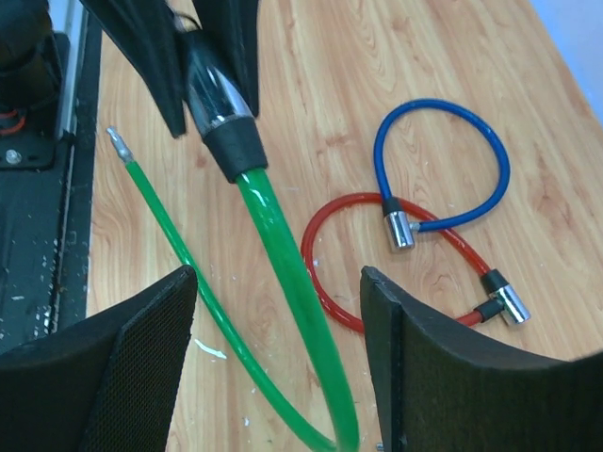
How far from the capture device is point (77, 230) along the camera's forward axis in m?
0.407

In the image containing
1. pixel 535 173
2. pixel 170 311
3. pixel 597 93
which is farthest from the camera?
pixel 597 93

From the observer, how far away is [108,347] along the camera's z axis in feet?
0.255

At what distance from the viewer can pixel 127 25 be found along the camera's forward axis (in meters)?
0.151

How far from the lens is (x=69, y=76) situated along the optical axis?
1.583ft

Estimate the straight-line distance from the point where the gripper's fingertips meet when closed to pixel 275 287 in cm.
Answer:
27.0

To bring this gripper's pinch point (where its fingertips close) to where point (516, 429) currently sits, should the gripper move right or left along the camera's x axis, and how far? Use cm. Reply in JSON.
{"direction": "right", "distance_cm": 3.5}

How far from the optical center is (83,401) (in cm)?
6.7

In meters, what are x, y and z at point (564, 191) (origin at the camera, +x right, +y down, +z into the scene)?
(0.350, -0.046, 0.540)

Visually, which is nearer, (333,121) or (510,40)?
(333,121)

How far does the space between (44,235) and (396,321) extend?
1.340 ft

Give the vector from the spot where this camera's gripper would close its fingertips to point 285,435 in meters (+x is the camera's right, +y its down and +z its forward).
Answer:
(-0.006, 0.167, 0.210)

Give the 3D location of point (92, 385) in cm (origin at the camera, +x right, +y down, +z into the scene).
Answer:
(-3.7, 2.8, 7.1)

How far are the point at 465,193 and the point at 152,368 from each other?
1.582ft

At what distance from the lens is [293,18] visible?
1.951 ft

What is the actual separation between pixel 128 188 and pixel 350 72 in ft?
1.107

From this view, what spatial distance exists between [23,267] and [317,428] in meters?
0.314

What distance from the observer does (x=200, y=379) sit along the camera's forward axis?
1.200 feet

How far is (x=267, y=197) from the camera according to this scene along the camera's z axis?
5.83 inches

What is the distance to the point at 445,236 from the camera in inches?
18.71

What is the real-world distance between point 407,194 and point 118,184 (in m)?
0.332

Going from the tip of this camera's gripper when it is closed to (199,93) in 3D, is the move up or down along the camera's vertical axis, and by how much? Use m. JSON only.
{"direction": "up", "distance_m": 0.067}

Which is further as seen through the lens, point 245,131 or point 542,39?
point 542,39

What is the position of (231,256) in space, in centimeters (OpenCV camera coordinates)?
(-7.3, 3.2, 42.1)

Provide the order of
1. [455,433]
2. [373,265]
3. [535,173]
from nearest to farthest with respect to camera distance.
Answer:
[455,433]
[373,265]
[535,173]

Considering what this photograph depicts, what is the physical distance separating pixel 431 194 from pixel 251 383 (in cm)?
30.4

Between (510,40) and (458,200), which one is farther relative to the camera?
(510,40)
